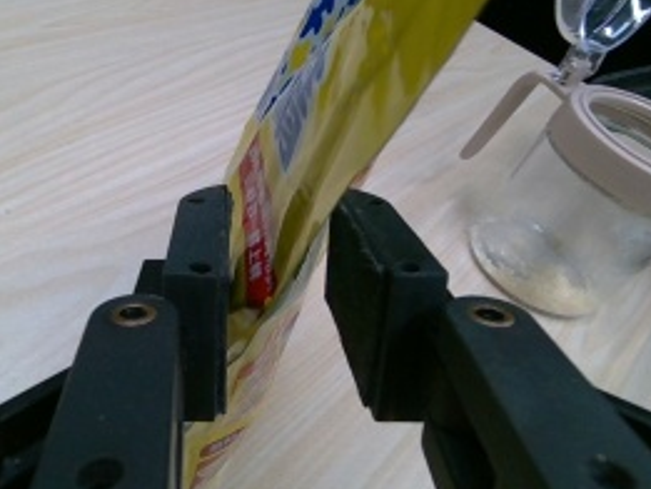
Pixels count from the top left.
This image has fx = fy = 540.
### between the point at (298, 392) and the point at (619, 382) which is further from camera
1. the point at (298, 392)
2. the point at (619, 382)
2

### I'm trying to tell which is farther from the camera, the point at (440, 165) or the point at (602, 260).
1. the point at (440, 165)
2. the point at (602, 260)
1

### What's the distance from my viewpoint to the point at (445, 465)?
1. 77 millimeters
2. 164 millimeters
3. 350 millimeters
4. 36 millimeters
1

### What is the depth value of the point at (36, 203)?
1. 232 millimeters
2. 131 millimeters
3. 411 millimeters
4. 728 millimeters
1

### Looking at this photo, what's the depth of the point at (125, 218)?
1. 246 millimeters
2. 167 millimeters
1

### Quick check: how far is the point at (36, 203) from the point at (602, 260)?
1. 164 millimeters
2. 267 millimeters
2

### dist the point at (298, 392) to the point at (125, 218)?
1. 31 millimeters
2. 113 millimeters
3. 60 millimeters
2

